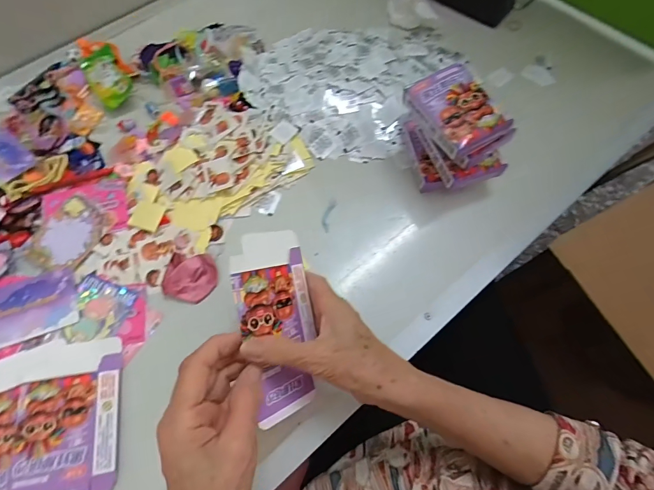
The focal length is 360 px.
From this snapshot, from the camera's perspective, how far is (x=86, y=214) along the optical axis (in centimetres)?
40.3

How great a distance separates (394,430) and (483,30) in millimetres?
552

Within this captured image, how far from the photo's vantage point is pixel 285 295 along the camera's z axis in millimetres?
314

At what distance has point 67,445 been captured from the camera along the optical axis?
31.8 cm

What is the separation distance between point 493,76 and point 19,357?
645 millimetres

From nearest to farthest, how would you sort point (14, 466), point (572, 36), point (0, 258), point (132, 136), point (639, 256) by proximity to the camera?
point (639, 256), point (14, 466), point (0, 258), point (132, 136), point (572, 36)

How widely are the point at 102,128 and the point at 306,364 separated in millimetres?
413

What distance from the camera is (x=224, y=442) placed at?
227 mm

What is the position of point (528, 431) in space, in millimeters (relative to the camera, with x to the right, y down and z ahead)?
(158, 146, 284)

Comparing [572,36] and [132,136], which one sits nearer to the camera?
[132,136]

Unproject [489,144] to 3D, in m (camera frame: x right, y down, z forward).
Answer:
(0.168, -0.104, 0.375)

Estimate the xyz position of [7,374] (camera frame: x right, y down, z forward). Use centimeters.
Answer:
(-30.2, 12.3, 34.3)

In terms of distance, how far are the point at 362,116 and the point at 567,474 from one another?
0.40 metres

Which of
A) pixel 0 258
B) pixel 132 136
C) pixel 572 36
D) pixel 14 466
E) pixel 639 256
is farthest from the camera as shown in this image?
pixel 572 36

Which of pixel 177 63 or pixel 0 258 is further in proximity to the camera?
pixel 177 63

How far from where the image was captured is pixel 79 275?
1.270ft

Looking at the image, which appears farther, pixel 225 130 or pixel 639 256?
pixel 225 130

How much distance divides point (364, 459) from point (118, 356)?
26.3 centimetres

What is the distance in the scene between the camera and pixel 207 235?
1.321 feet

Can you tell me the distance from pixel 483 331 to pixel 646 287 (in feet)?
0.75

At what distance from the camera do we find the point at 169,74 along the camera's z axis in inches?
18.99

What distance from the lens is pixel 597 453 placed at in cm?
27.3

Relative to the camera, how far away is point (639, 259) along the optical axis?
0.28 metres
